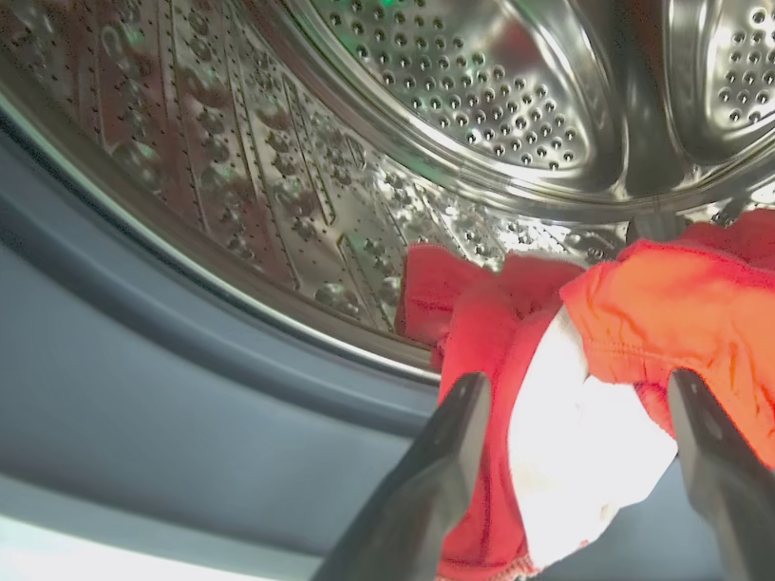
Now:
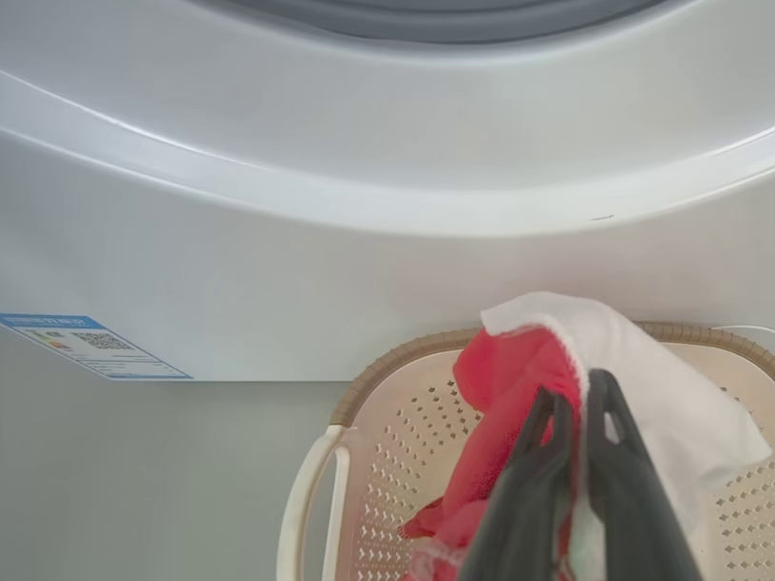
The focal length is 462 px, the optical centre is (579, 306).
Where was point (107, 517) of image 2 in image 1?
out of view
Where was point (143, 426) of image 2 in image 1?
out of view
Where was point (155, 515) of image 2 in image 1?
out of view
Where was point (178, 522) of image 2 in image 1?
out of view
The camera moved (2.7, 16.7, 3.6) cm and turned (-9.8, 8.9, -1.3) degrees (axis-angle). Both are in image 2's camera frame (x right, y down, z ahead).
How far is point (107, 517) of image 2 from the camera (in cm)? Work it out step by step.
In image 1: out of view, so can't triangulate
Depth ≈ 32.3 cm
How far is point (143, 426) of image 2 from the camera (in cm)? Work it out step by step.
In image 1: out of view, so can't triangulate
Depth ≈ 35.6 cm
